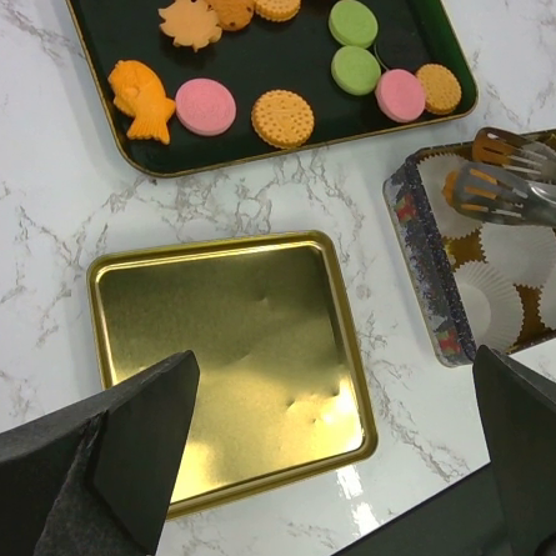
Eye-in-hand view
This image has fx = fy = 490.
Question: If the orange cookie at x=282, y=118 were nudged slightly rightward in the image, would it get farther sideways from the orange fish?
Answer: Yes.

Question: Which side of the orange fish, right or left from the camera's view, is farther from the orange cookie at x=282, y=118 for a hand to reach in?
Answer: Left.

